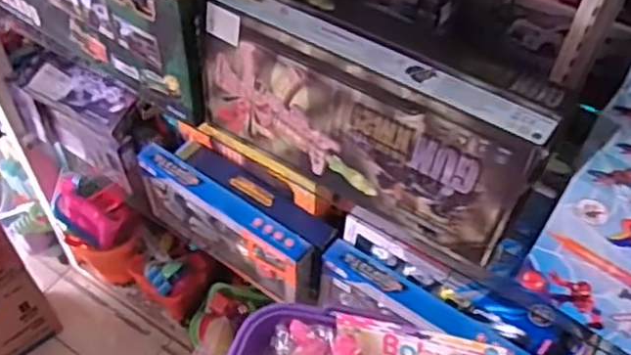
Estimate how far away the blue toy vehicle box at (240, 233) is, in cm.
113.3
